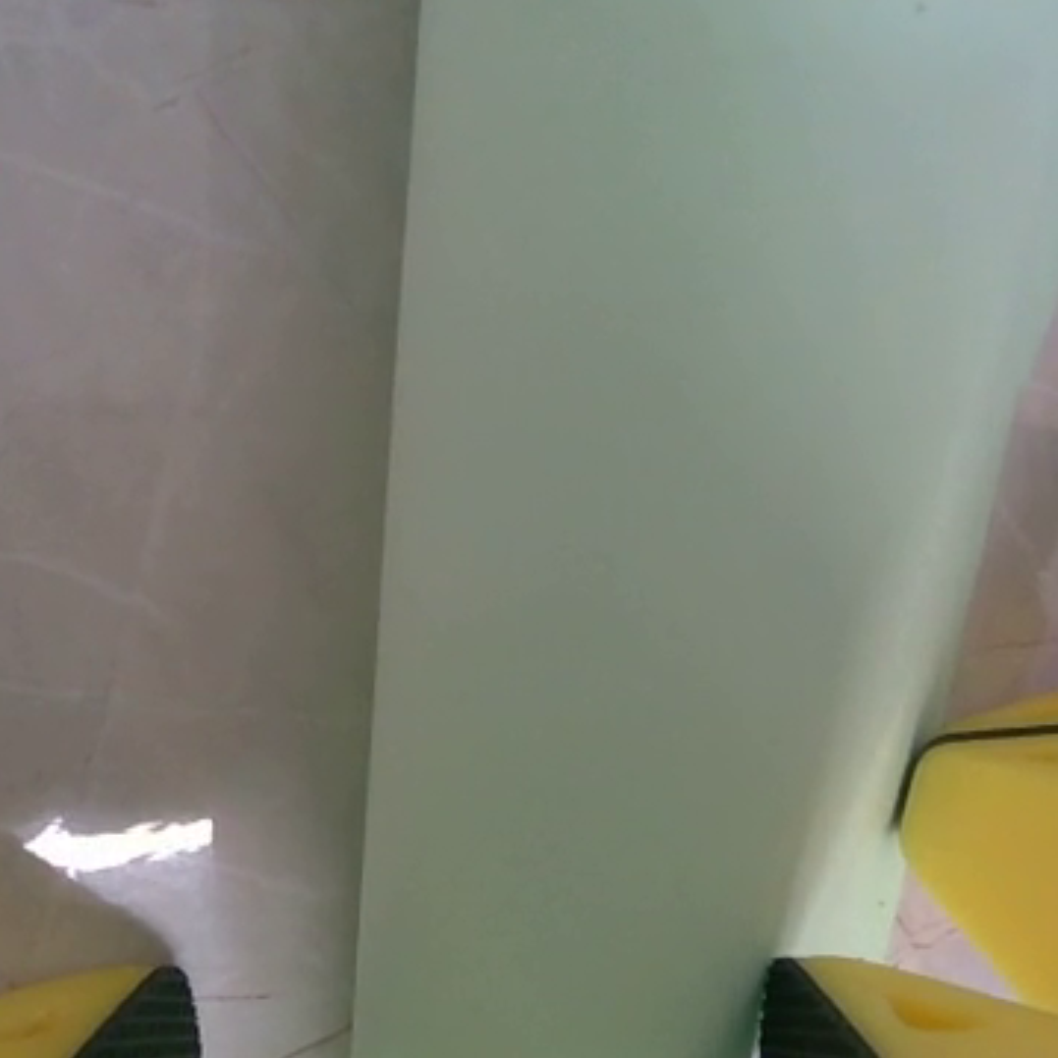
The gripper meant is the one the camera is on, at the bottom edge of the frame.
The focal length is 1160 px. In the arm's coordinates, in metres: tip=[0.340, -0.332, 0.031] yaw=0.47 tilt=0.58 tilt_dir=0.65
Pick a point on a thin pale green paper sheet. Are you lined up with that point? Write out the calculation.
Thin pale green paper sheet: at (758, 125)
Spot straight below the gripper: (401, 946)
Offset right in the image: about 0.033 m
Offset up in the image: about 0.067 m
Image right, in the arm's axes = (cos(yaw), sin(yaw)) = (cos(0.47), sin(0.47)) = (0.892, 0.453)
Image up, in the arm's axes = (-sin(yaw), cos(yaw)) = (-0.453, 0.892)
Move = offset right * image right + offset up * image up = 0.033 * (0.892, 0.453) + 0.067 * (-0.453, 0.892) = (-0.001, 0.075) m
Target = tip + move = (0.340, -0.332) + (-0.001, 0.075) = (0.339, -0.257) m
Distance to move = sqrt((-0.001)^2 + 0.075^2) = 0.075 m
Lined up (within 0.02 m)? 0.075 >= 0.02, so no
